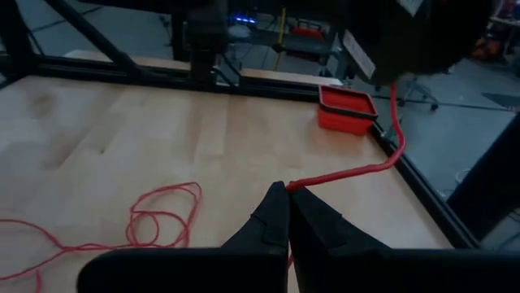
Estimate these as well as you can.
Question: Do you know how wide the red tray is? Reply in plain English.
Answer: Looks like 112 mm.

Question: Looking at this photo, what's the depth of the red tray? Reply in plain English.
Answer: The depth is 501 mm.

